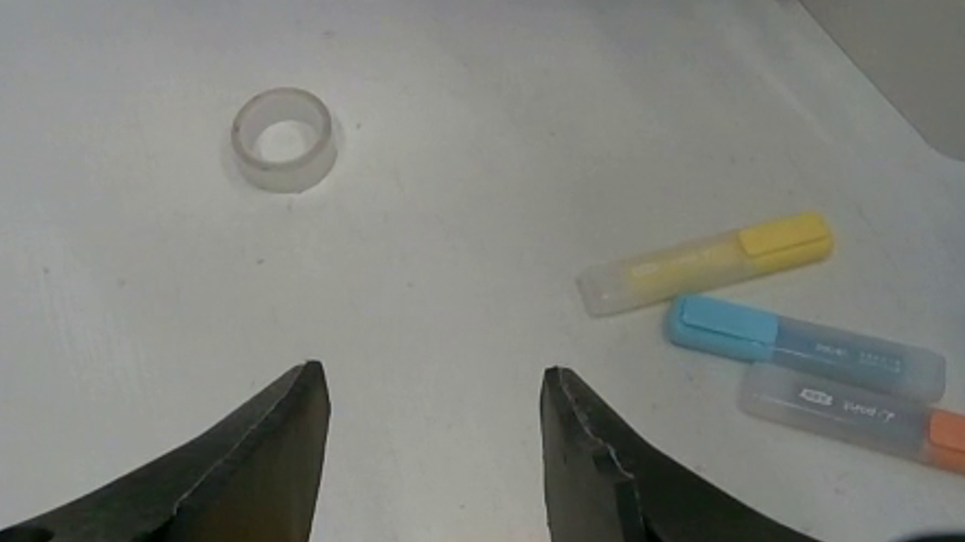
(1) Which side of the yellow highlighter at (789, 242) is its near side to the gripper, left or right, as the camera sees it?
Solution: left
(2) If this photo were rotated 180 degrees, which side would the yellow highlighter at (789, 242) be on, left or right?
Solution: left
